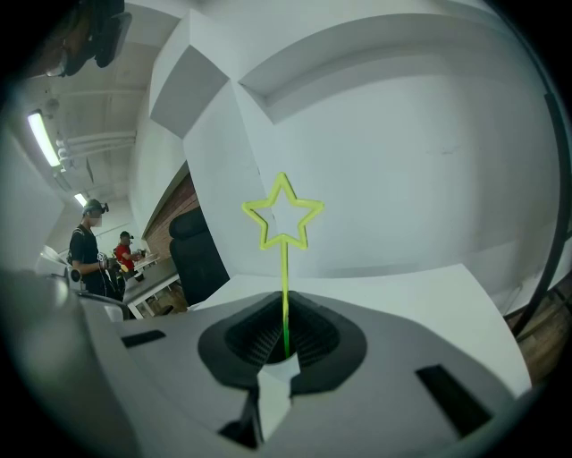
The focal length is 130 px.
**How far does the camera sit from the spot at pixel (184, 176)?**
Approximately 0.840 m.

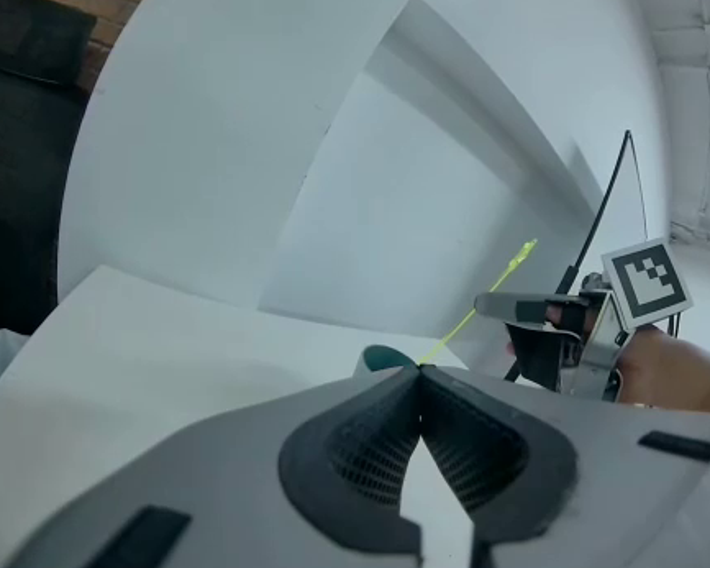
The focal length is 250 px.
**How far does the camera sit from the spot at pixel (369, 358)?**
Approximately 0.313 m.

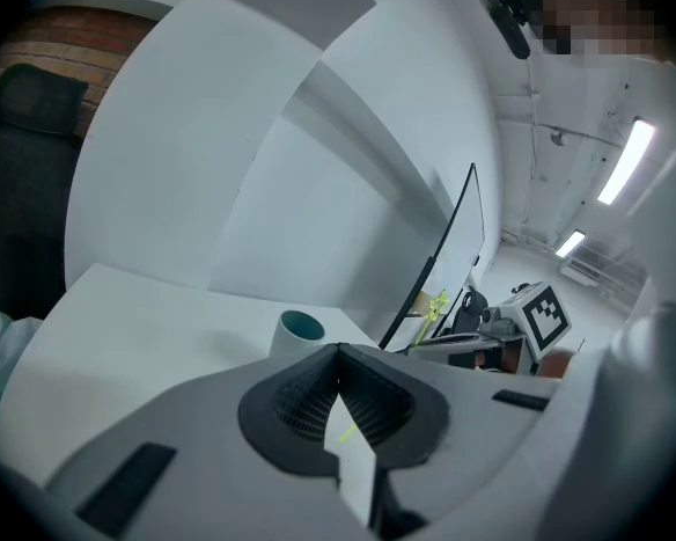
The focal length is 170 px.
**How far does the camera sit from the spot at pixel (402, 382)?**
Approximately 0.067 m.

